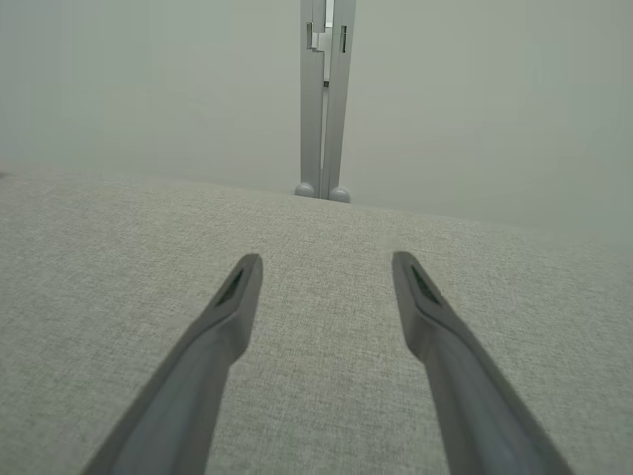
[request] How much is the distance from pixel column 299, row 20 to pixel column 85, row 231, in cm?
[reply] 42.9 centimetres
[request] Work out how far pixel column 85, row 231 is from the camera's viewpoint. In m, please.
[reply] 0.243 metres
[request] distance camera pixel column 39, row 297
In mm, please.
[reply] 185 millimetres
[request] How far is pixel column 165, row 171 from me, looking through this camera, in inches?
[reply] 27.0 inches
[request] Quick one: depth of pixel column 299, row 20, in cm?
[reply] 48.2 centimetres
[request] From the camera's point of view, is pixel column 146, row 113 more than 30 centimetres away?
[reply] yes
